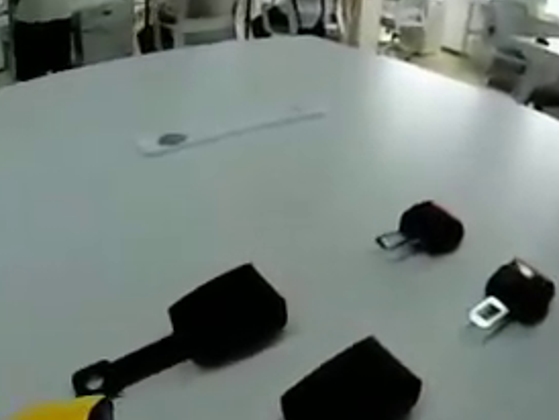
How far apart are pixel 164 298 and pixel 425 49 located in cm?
447.9

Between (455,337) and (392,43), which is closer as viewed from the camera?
(455,337)

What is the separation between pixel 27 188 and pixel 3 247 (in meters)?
0.120

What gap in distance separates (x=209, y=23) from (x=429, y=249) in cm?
250.8

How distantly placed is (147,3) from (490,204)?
2.759m

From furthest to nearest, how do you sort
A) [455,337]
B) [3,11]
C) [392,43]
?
1. [392,43]
2. [3,11]
3. [455,337]

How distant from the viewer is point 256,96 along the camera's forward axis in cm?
74.7

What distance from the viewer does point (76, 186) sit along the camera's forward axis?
475 mm

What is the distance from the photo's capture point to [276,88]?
0.788m

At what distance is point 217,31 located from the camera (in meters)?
2.549

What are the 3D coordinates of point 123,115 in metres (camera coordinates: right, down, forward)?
(-0.260, -0.152, 0.670)

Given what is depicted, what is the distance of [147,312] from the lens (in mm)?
316

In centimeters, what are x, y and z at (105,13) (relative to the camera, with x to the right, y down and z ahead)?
(-132.0, -140.6, 275.6)

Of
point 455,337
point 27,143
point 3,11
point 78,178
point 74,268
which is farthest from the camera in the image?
point 3,11

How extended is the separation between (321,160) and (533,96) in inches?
77.35

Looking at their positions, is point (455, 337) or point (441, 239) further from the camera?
point (441, 239)

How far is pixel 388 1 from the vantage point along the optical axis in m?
3.987

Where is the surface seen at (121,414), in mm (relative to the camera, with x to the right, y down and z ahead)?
(-104, 128, 240)

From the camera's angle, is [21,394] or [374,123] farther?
[374,123]

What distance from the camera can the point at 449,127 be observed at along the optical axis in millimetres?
649

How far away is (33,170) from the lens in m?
0.512

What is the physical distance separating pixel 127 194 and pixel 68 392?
0.254 metres

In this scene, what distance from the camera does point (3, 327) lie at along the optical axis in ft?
0.955
